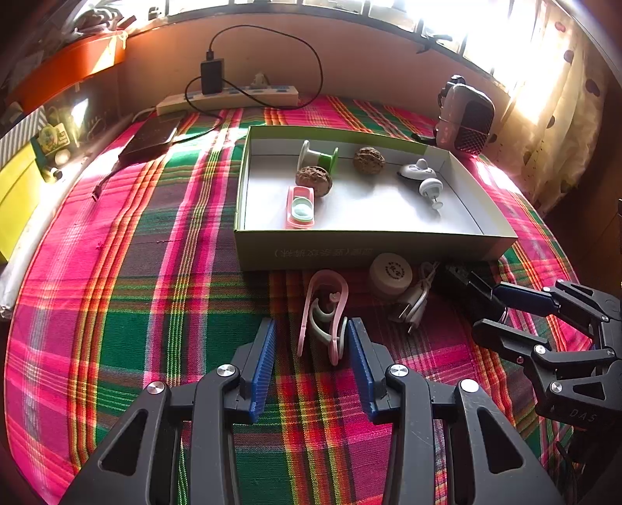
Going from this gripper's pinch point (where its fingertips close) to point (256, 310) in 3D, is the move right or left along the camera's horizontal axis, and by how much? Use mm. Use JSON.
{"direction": "left", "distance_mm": 31}

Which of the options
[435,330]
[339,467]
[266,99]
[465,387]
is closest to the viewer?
[465,387]

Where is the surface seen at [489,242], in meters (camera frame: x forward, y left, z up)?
(0.157, -0.147, 0.018)

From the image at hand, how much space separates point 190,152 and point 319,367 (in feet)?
0.83

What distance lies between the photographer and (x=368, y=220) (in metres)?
0.19

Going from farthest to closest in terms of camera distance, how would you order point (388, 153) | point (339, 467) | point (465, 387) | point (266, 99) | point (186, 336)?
point (266, 99)
point (388, 153)
point (186, 336)
point (339, 467)
point (465, 387)

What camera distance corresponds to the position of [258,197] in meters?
0.18

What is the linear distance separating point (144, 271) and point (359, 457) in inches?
6.78

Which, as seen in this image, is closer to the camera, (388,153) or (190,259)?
(190,259)

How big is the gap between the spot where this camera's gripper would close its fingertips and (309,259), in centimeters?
3.9

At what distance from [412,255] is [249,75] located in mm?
487

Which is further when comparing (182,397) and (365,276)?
(365,276)

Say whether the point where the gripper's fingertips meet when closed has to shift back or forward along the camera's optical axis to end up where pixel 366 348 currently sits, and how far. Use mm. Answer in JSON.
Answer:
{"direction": "back", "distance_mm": 39}

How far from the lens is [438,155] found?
24.6 cm

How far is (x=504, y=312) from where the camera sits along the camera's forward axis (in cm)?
12.6

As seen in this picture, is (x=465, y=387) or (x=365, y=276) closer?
(x=465, y=387)

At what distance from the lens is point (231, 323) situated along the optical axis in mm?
126

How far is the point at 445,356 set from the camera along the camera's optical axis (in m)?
0.13

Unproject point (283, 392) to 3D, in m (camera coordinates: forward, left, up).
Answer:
(0.108, 0.014, -0.065)

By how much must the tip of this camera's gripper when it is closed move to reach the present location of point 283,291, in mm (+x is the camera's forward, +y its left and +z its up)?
(11, 16, 18)

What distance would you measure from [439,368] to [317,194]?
0.15m

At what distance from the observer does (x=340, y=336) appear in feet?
0.39

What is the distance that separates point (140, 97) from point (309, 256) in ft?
1.82

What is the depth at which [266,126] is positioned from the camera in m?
0.20

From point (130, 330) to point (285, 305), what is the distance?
0.10 meters

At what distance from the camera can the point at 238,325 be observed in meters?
0.12

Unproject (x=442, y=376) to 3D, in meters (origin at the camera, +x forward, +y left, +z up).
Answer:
(0.120, -0.081, -0.069)
